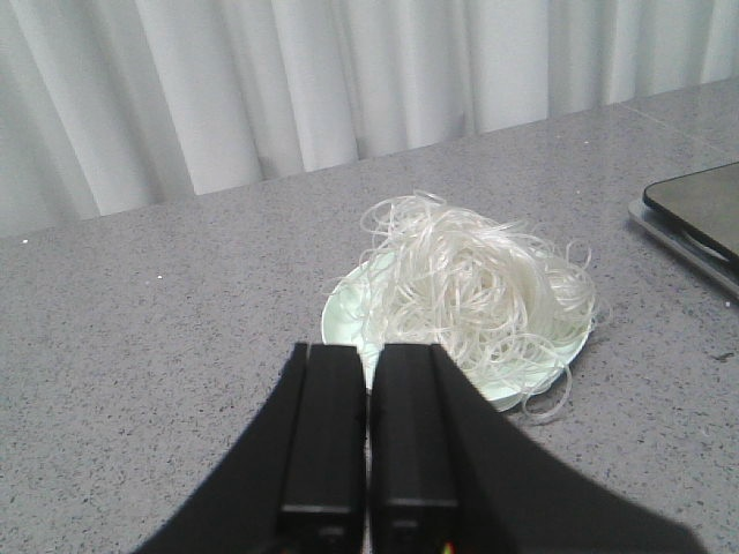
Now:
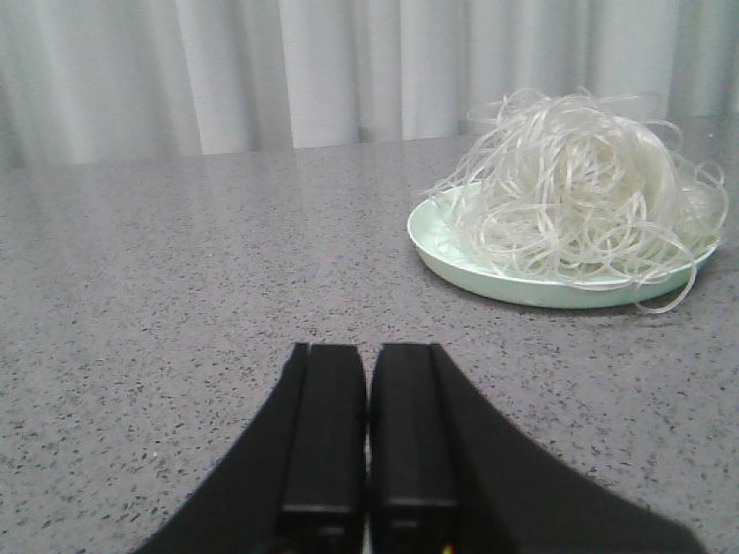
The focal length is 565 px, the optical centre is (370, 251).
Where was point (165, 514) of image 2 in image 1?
out of view
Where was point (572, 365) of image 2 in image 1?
hidden
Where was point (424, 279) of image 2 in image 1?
hidden
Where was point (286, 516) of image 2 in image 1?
on the gripper
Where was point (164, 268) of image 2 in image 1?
[92, 405]
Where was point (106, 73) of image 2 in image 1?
out of view
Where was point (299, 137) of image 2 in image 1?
[200, 183]
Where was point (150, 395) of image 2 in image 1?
out of view
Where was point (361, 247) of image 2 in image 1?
[283, 348]
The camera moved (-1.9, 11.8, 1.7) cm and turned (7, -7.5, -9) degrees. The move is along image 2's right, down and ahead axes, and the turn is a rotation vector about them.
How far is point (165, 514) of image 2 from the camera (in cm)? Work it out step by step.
In image 1: out of view, so can't triangulate
Depth by eye ≈ 19.7 cm
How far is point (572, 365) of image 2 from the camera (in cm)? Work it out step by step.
In image 1: hidden, so can't triangulate
Depth by eye ≈ 25.5 cm
